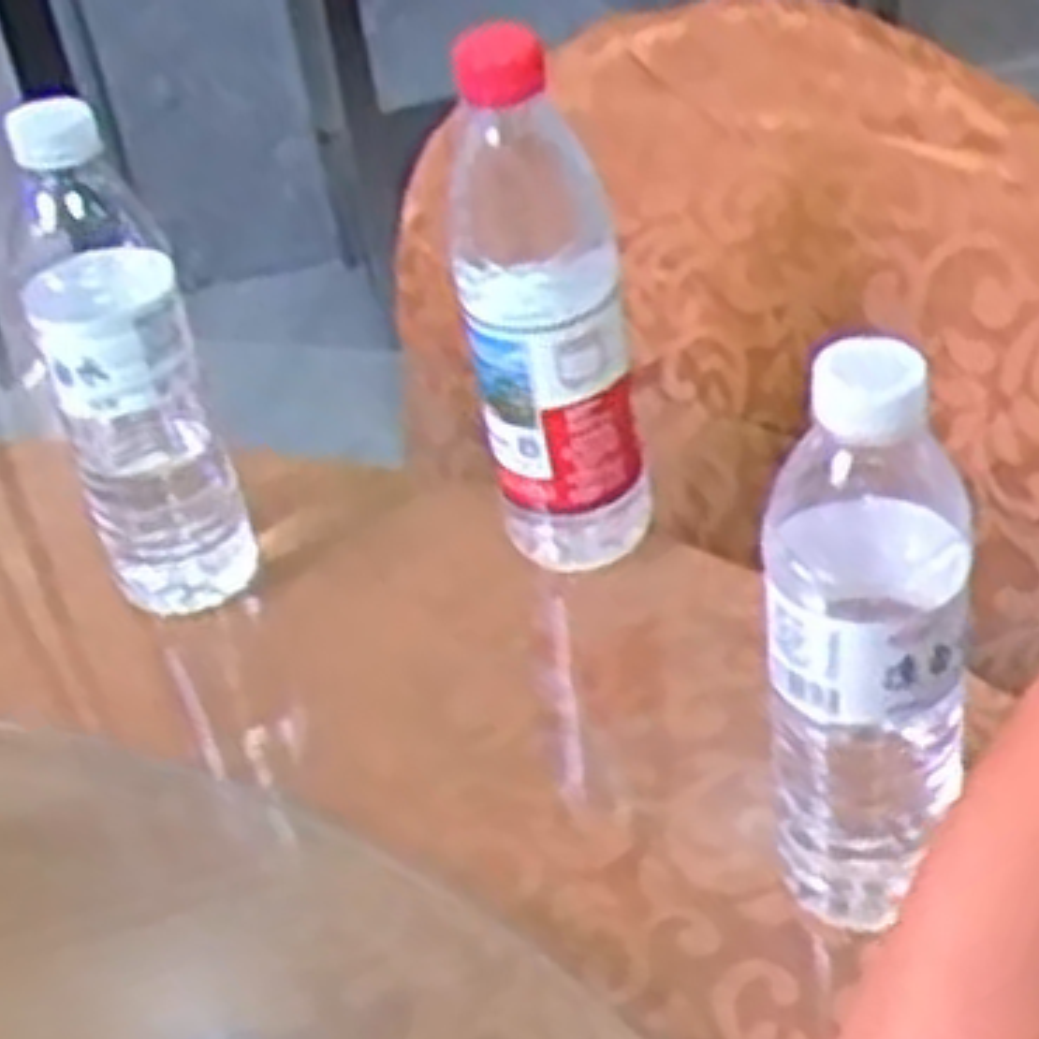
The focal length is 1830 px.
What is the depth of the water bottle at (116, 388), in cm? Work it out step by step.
Endpoints: (35, 97), (194, 614)
True span ≈ 22.0 cm
Apparent span = √((194 − 35)² + (614 − 97)²) = 541 px
Distance = focal length × true span / apparent span = 1830 × 22.0 / 541 = 74.4 cm
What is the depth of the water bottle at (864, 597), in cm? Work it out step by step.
Endpoints: (864, 336), (864, 933)
True span ≈ 19.0 cm
Apparent span = 933 − 336 = 597 px
Distance = focal length × true span / apparent span = 1830 × 19.0 / 597 = 58.2 cm
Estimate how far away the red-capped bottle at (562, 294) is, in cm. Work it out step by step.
Endpoints: (488, 23), (596, 569)
True span ≈ 22.0 cm
Apparent span = √((596 − 488)² + (569 − 23)²) = 557 px
Distance = focal length × true span / apparent span = 1830 × 22.0 / 557 = 72.3 cm
